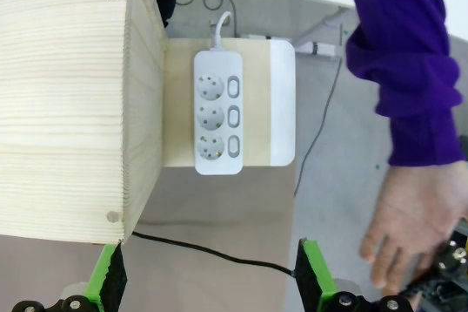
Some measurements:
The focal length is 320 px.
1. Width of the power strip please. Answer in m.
0.068
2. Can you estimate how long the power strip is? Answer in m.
0.183
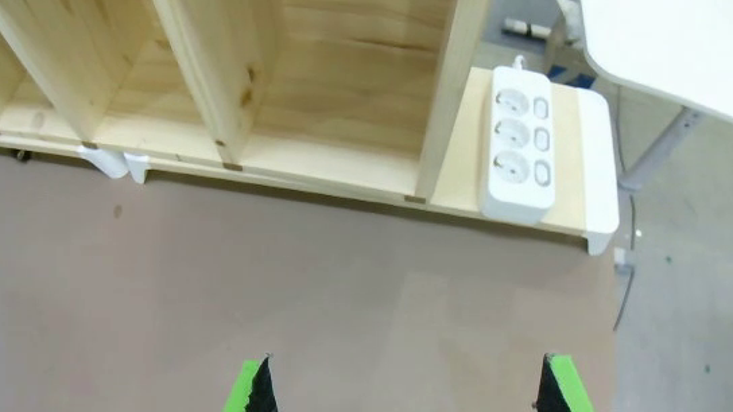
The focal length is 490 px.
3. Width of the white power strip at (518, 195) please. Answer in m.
0.072
